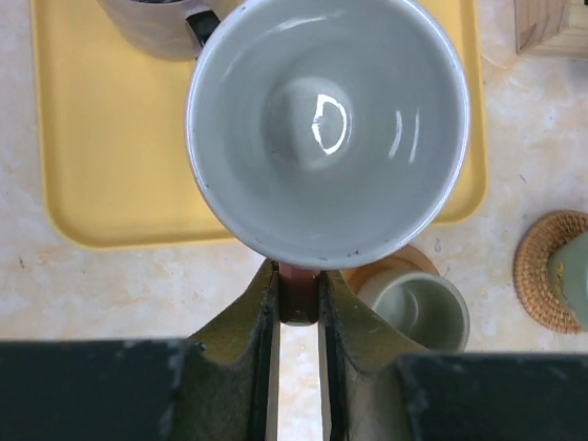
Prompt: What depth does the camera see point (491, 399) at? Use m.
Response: 0.031 m

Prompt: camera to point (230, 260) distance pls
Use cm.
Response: 28.8 cm

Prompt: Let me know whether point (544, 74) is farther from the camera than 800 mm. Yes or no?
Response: No

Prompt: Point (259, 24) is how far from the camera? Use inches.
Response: 3.7 in

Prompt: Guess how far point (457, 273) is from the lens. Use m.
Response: 0.313 m

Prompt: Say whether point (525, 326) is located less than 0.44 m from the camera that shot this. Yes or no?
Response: Yes

